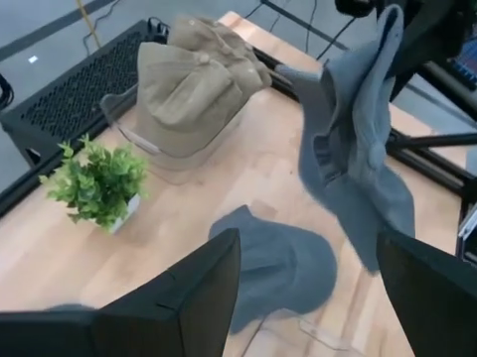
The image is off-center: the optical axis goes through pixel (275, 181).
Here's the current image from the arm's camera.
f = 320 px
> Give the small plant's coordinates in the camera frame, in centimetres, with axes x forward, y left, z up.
[39.1, 21.7, -0.1]
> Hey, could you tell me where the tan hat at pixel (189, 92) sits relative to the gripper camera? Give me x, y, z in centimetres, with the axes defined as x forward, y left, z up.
[50.5, 13.5, 14.0]
